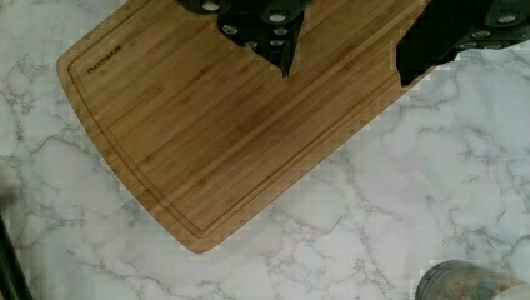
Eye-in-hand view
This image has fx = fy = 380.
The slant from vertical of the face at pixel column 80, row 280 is 90°.
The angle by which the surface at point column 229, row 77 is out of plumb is 88°.
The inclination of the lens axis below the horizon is 83°.
